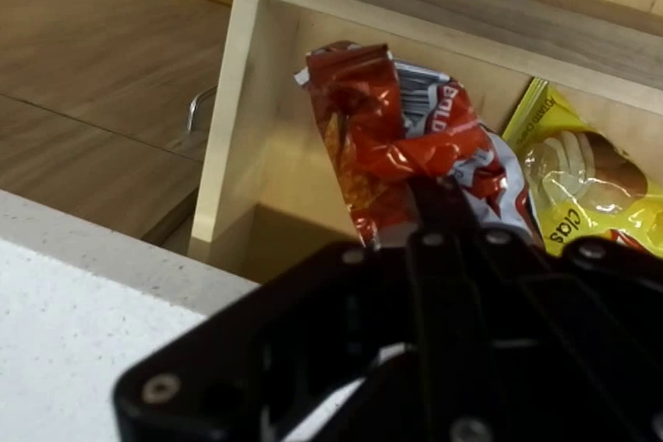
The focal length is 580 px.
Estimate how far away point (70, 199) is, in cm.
37.7
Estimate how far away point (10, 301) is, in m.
0.290
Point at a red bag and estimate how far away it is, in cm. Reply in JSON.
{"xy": [414, 140], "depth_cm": 16.8}
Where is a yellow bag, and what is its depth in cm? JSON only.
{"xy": [606, 195], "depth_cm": 32.5}
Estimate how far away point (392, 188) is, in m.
0.164
